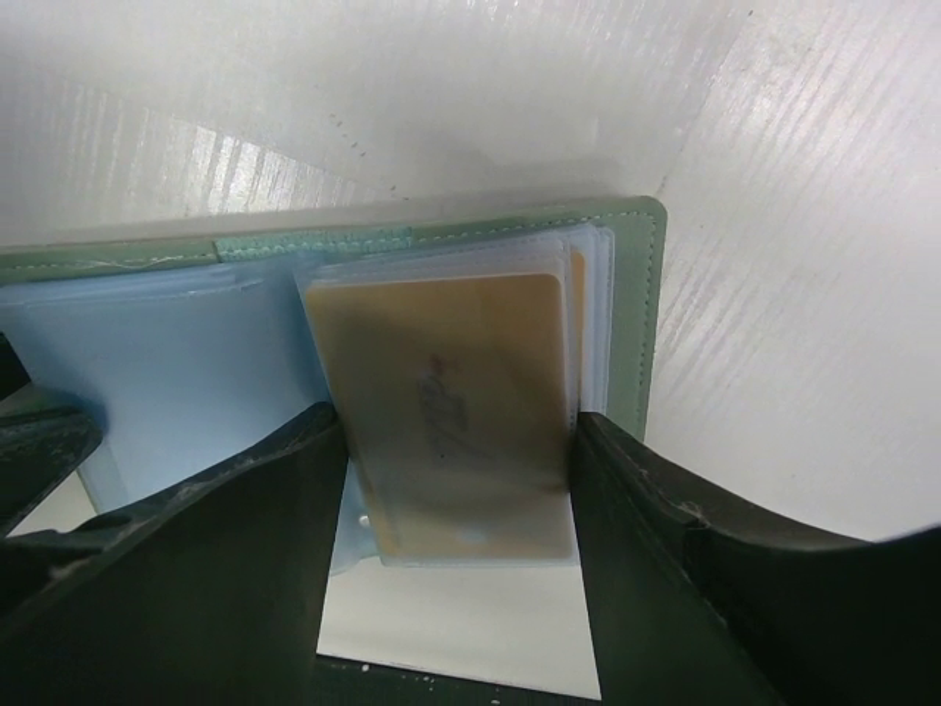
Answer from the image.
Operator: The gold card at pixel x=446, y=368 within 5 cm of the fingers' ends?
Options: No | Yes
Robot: Yes
